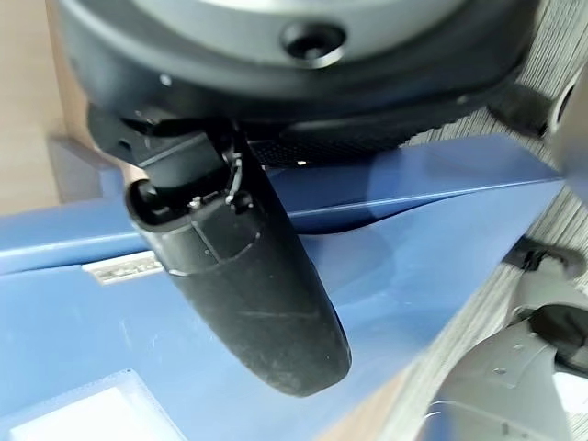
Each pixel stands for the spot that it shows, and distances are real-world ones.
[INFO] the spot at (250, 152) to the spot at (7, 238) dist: 0.079 metres.
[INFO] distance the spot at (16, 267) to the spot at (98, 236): 0.027 metres.
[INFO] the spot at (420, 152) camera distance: 0.115 metres.
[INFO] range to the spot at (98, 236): 0.081 metres.
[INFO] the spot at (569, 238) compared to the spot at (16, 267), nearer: The spot at (16, 267).
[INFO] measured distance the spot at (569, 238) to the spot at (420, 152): 0.574 metres.
